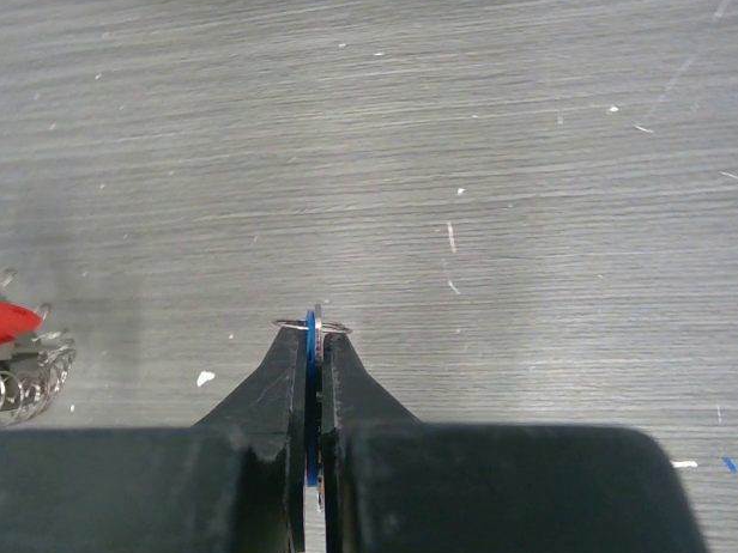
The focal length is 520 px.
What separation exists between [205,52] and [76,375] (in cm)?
20.5

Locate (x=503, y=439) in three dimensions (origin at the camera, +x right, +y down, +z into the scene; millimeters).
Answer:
(9, 11, 35)

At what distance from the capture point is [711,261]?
0.862ft

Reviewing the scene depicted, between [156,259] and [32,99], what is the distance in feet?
0.449

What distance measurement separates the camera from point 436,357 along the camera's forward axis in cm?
26.9

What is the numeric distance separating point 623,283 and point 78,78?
1.095 ft

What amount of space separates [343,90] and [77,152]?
0.166 meters

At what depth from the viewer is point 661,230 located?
0.266 m

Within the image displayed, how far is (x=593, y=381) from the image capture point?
26.1cm

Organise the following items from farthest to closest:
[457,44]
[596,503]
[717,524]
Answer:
1. [457,44]
2. [717,524]
3. [596,503]

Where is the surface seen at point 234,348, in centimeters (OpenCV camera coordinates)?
(-7.4, 4.0, 27.9)

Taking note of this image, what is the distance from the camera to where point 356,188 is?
0.283m

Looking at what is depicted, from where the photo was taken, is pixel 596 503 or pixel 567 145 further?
pixel 567 145

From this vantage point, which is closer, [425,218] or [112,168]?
[425,218]

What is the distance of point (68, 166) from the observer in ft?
0.989

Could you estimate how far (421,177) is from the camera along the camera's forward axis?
0.280 m

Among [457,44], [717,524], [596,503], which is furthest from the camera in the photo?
[457,44]

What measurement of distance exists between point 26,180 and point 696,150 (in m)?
0.375

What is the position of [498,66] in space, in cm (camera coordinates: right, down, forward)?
(6.9, -11.3, 28.4)

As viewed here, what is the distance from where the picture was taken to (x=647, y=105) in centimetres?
27.4

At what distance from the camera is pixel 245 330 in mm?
280

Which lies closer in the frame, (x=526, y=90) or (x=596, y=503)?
(x=596, y=503)

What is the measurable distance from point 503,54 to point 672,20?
0.278 feet
